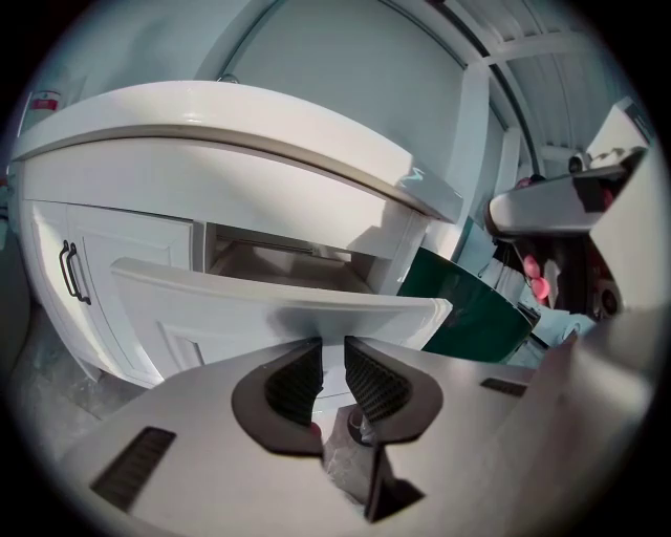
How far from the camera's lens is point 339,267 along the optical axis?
0.36m

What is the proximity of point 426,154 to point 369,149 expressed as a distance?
1076mm

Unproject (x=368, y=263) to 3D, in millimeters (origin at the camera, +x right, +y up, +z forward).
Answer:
(68, 6, 312)

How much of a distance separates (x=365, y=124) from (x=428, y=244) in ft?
3.01

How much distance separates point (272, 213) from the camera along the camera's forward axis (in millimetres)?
172

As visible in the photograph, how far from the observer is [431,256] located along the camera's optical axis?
0.38 metres

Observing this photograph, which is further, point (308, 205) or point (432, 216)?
point (432, 216)

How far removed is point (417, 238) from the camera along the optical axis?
0.25 meters

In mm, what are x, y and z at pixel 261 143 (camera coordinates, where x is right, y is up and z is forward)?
(-70, 119, 121)

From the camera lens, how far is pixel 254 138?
0.371 ft

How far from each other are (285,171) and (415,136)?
1.07 meters

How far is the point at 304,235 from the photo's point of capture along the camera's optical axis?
197mm

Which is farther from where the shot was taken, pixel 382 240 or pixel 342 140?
pixel 382 240

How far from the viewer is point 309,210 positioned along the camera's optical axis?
18.5 centimetres

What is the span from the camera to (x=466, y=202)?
91.3cm

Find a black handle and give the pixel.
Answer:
(70,271)

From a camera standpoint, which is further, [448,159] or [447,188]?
[448,159]

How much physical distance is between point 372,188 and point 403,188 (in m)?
0.04
